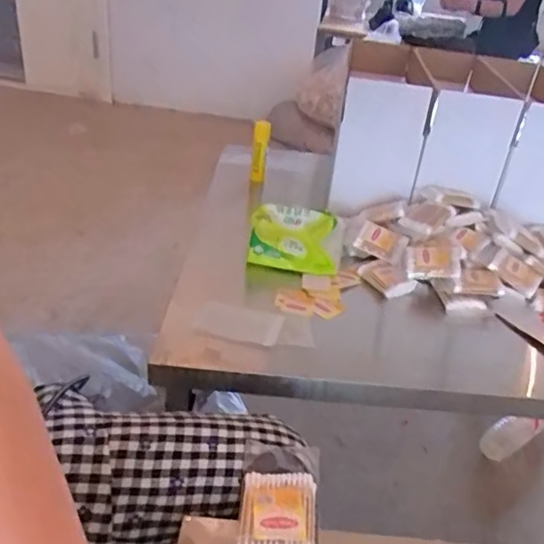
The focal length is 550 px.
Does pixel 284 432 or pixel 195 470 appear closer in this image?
pixel 195 470

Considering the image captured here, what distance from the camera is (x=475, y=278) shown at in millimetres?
781

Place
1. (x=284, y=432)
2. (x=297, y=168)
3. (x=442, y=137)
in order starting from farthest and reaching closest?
1. (x=297, y=168)
2. (x=442, y=137)
3. (x=284, y=432)

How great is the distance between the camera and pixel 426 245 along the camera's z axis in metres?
0.82

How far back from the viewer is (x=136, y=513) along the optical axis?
0.43 m

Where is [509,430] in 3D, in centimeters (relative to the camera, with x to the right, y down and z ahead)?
(49.3, 32.8, 112.7)

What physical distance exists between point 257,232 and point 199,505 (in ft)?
1.41

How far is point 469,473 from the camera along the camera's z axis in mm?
1161

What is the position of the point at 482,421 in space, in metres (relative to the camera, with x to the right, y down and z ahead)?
(0.450, 0.318, 1.160)

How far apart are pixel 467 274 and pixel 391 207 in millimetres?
170

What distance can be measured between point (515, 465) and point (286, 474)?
0.87 meters

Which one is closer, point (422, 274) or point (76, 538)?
point (76, 538)

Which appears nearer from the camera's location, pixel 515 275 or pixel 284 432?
pixel 284 432

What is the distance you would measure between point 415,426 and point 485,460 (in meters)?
0.16

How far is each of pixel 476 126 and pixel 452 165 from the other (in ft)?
0.29

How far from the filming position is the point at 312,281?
0.77 metres

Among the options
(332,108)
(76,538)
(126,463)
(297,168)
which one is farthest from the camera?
(332,108)

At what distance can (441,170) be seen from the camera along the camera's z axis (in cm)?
100.3

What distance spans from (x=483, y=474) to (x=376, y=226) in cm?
65.4

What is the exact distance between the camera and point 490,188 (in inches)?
37.00

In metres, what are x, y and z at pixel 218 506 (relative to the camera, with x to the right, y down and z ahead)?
(-0.045, 0.194, 0.455)

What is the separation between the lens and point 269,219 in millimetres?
812

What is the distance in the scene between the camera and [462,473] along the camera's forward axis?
116.9 cm
